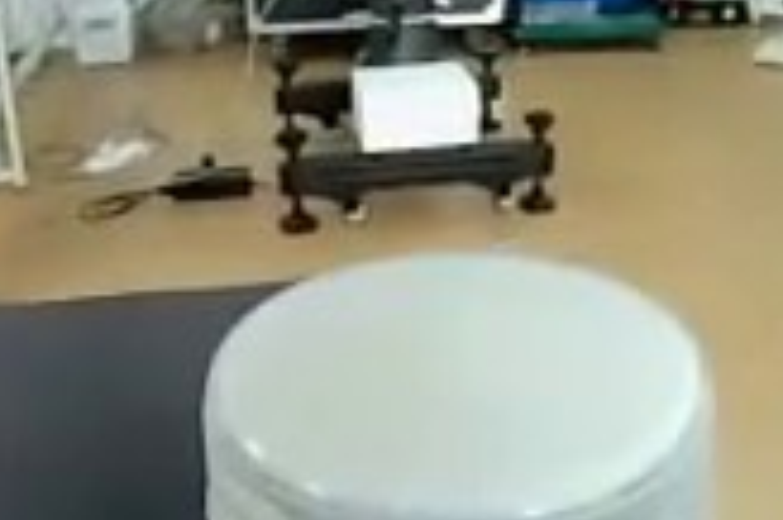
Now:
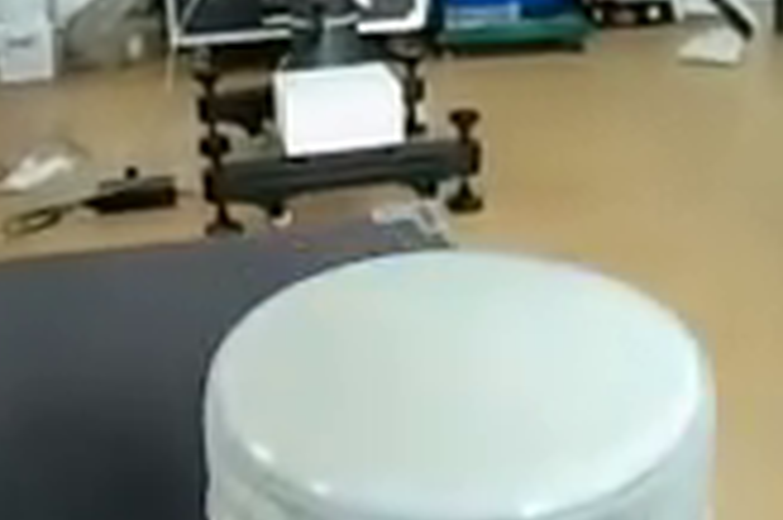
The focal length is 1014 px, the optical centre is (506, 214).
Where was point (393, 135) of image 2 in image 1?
[468, 134]
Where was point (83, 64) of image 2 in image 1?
[161, 47]
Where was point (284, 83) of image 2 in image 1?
[361, 78]
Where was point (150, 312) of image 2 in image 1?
hidden
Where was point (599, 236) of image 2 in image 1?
[667, 240]
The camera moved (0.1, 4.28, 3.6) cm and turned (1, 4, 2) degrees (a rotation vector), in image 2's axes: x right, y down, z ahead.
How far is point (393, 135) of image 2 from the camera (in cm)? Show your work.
Match in image 1: (468, 134)
Lens distortion: small
Corrected for the turn = (468, 134) rotated by (-1, -4, -2) degrees = (394, 154)
Shift in y = 154 − 135 = 19 px
Pixels from centre = 154 − 214 = -60 px
Depth = (focal length × move down − pixels from centre × move ahead) ÷ shift = (1014 × 4.28 − (-60) × 3.6) ÷ 19 = (4339.92 − (-216)) ÷ 19 = 4555.92 ÷ 19 = 239.8 cm
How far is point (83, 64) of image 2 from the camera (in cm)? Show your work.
Match in image 1: (161, 47)
Lens distortion: too large to triangulate
Estimated depth ≈ 371.4 cm
